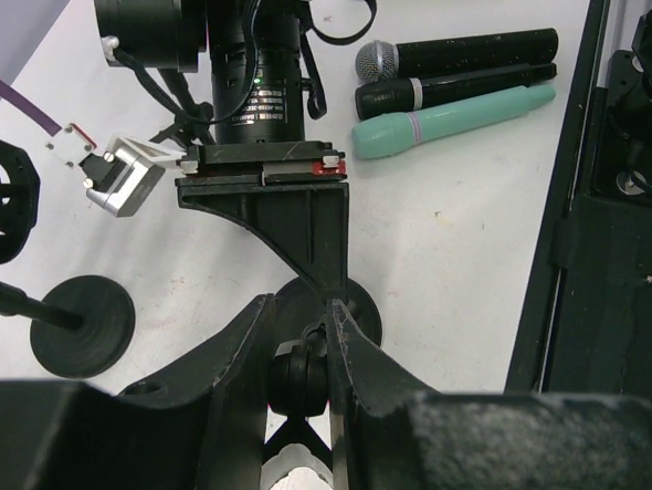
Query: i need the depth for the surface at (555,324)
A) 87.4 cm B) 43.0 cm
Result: B
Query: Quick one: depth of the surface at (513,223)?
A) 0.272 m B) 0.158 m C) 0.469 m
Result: C
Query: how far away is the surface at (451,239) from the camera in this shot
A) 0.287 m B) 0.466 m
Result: B
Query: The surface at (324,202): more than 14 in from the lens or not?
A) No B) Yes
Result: A
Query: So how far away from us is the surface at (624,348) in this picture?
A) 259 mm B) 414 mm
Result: B
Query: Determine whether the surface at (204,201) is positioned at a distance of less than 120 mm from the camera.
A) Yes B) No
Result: B
